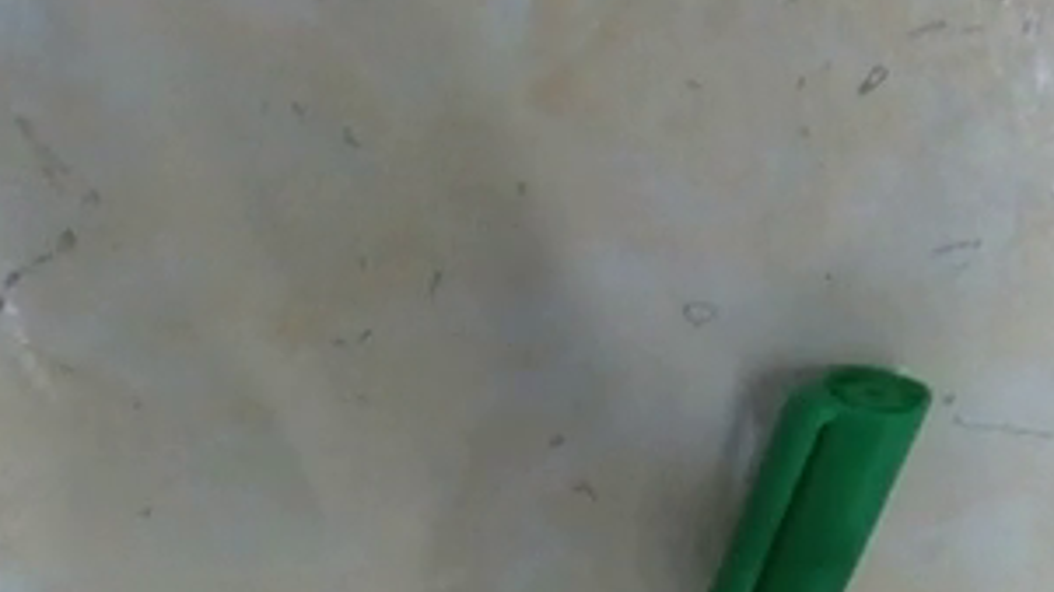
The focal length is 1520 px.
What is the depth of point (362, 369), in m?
0.154
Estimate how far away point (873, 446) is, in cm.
15.6
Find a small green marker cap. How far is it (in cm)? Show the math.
Position in the image: (859, 411)
Opposite edges: (745, 522), (854, 570)
Apparent span = √((854 − 745)² + (570 − 522)²) = 119 px
True span ≈ 1.3 cm
Distance = focal length × true span ÷ apparent span = 1520 × 1.3 ÷ 119 = 16.6 cm
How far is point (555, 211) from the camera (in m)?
0.150
